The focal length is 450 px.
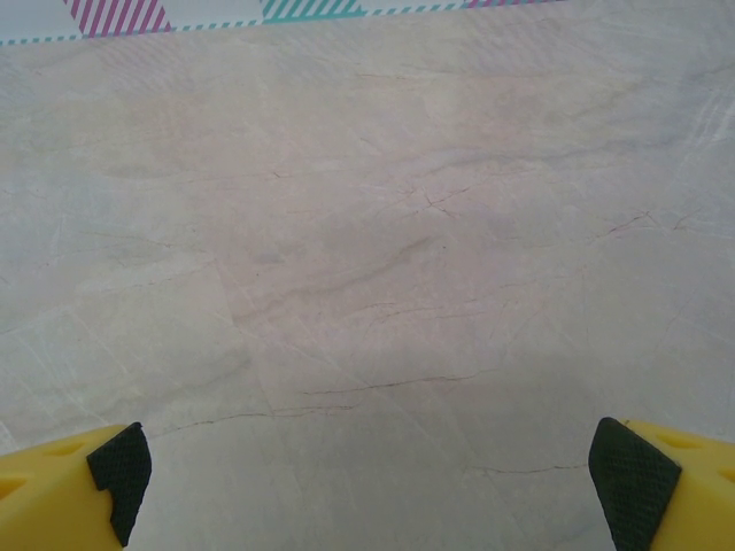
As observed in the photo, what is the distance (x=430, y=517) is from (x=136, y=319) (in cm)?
14.5

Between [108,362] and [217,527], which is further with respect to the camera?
[108,362]

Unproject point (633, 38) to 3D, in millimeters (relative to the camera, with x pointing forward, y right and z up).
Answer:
(304, 185, 162)

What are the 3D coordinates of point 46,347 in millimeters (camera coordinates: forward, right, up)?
(193, -137, -30)

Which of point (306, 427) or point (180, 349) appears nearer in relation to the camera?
point (306, 427)

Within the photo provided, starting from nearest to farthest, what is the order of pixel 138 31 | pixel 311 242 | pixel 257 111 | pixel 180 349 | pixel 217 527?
1. pixel 217 527
2. pixel 180 349
3. pixel 311 242
4. pixel 257 111
5. pixel 138 31

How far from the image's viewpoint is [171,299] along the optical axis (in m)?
0.203

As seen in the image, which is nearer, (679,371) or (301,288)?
(679,371)

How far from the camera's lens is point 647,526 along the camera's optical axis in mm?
76

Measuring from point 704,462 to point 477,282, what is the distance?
0.126 m

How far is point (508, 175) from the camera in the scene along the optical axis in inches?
9.15

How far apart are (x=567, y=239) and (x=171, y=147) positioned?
231mm

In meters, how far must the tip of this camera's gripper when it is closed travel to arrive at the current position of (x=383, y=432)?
0.068

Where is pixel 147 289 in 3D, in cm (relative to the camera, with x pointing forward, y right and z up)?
(20.8, -9.9, -0.6)

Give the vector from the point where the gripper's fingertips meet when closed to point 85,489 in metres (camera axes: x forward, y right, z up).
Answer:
(-0.019, -0.047, 0.000)

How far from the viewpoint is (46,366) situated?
18.7cm

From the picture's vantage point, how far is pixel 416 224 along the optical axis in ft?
0.712

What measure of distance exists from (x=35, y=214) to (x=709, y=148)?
363 mm

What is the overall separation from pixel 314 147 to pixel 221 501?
188 millimetres

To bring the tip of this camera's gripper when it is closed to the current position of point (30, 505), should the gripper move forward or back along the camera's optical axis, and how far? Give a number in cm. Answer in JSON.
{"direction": "back", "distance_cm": 3.0}

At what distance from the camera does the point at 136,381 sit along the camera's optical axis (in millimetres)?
179

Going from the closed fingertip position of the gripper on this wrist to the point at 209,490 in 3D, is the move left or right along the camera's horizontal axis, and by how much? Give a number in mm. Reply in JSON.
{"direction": "left", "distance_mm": 53}

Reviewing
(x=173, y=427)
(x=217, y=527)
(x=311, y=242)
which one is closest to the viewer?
(x=217, y=527)

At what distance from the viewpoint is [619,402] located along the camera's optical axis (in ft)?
0.513

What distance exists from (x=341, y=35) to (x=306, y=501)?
1.080 ft

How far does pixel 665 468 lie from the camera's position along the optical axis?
0.071 m

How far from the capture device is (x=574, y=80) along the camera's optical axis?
0.279 meters
